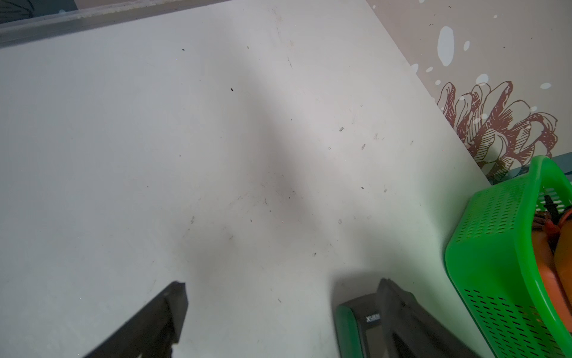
In the depth comparison of the surface at (429, 290) and the surface at (290, 192), the closer one is the surface at (290, 192).
The estimated depth of the surface at (243, 159) from the camera is 196 mm.
In this image, the depth of the surface at (44, 310) is roughly 116 mm.
From the lens, the surface at (344, 302) is about 207 mm away.
When the surface at (103, 265) and the surface at (490, 227) are compared by camera distance, the farther is the surface at (490, 227).
